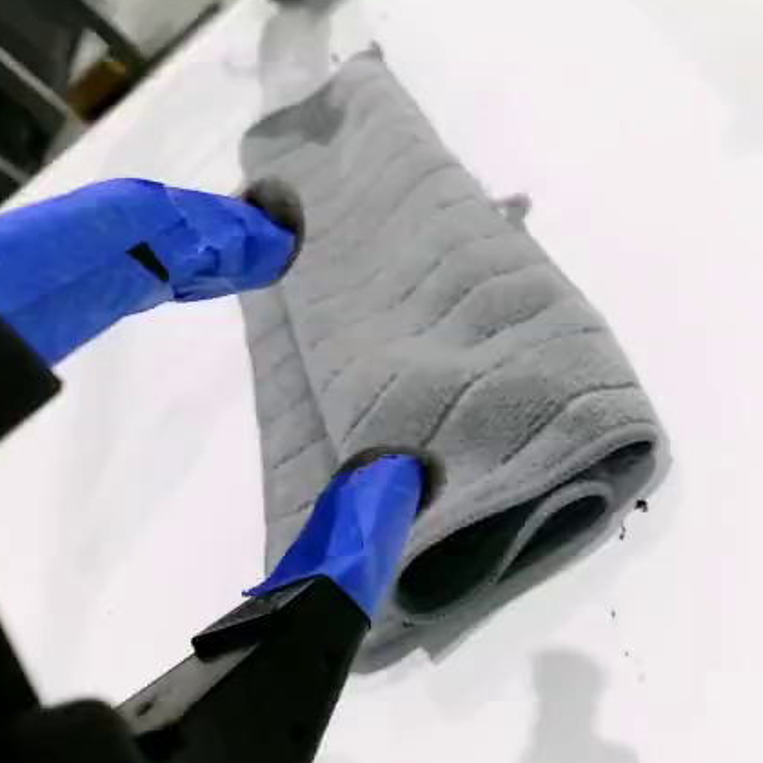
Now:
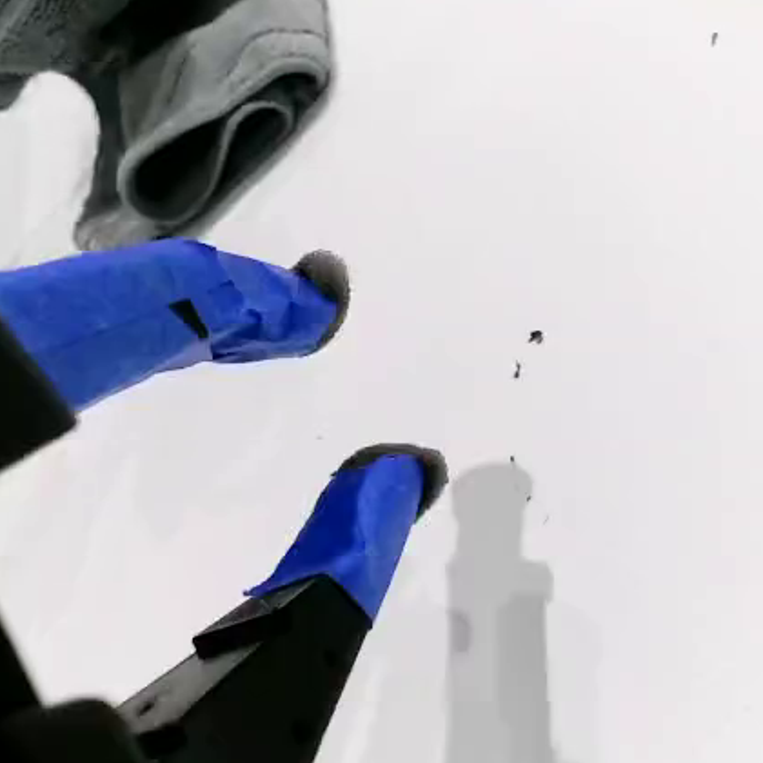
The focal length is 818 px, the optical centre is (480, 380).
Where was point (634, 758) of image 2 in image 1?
out of view
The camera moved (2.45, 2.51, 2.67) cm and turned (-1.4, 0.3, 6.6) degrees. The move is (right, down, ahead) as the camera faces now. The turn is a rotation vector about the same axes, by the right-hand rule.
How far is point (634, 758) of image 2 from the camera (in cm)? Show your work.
Same point in image 1: out of view, so can't triangulate
Depth by eye ≈ 13.5 cm
